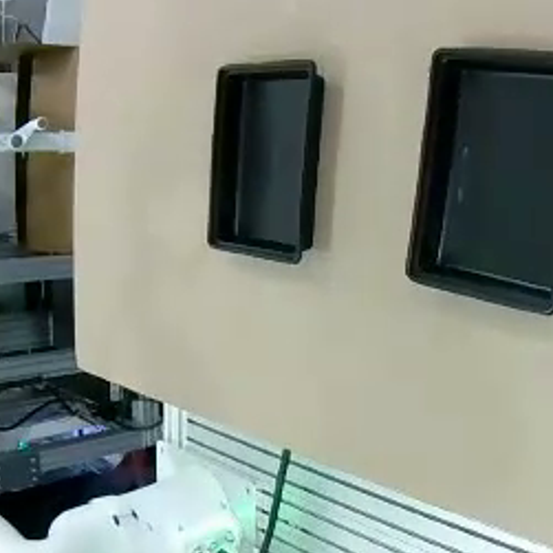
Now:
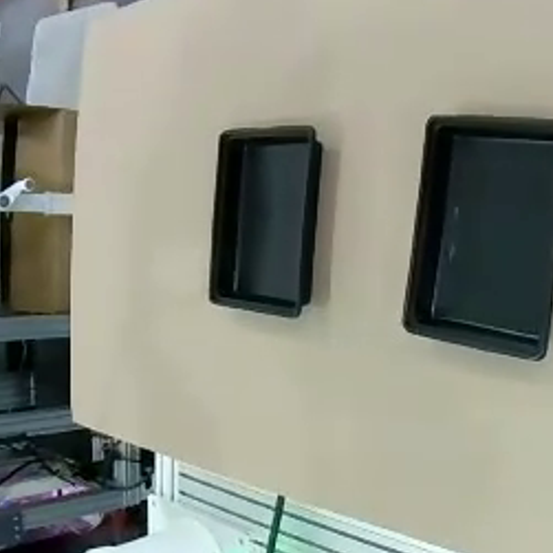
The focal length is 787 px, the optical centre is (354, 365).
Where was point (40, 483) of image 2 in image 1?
[60, 423]
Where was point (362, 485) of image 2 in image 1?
[364, 441]
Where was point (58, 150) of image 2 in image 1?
[69, 88]
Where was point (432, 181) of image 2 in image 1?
[438, 120]
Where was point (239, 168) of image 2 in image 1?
[238, 105]
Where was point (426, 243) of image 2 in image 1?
[431, 186]
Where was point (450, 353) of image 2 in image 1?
[457, 305]
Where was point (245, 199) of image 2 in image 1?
[245, 138]
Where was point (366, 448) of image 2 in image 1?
[369, 402]
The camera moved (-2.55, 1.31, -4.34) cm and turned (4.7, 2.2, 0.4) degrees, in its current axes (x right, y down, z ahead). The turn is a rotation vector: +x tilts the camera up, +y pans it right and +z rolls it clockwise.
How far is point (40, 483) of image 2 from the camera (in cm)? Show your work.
Match in image 1: (60, 423)
Lens distortion: too large to triangulate
Depth ≈ 242.2 cm
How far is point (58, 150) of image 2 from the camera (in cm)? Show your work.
Match in image 1: (69, 88)
Lens distortion: too large to triangulate
Depth ≈ 213.7 cm
